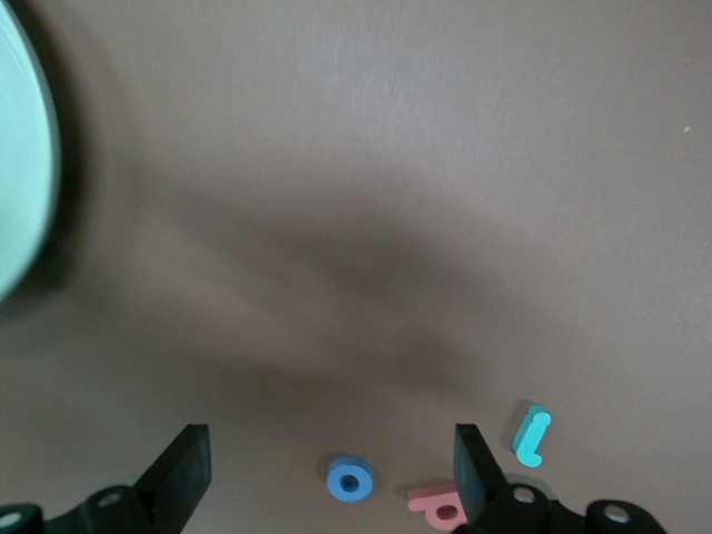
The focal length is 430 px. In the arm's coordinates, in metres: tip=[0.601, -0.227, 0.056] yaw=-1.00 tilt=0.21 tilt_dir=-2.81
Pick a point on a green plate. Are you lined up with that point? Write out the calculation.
Green plate: pixel (28, 121)
Where the gripper would land: (345, 357)
Offset right in the image ≈ -0.137 m
Offset up in the image ≈ 0.119 m
Image right, in the arm's axes = (cos(yaw), sin(yaw)) = (cos(-1.00), sin(-1.00)) = (0.540, -0.841)
Image up, in the arm's axes = (-sin(yaw), cos(yaw)) = (0.841, 0.540)
Move = offset right × image right + offset up × image up = -0.137 × (0.540, -0.841) + 0.119 × (0.841, 0.540) = (0.026, 0.179) m
New position = tip + move = (0.601, -0.227) + (0.026, 0.179) = (0.627, -0.048) m
Length of the move = √(0.026² + 0.179²) = 0.181 m
Lined up (within 0.02 m)? 0.181 ≥ 0.02, so no
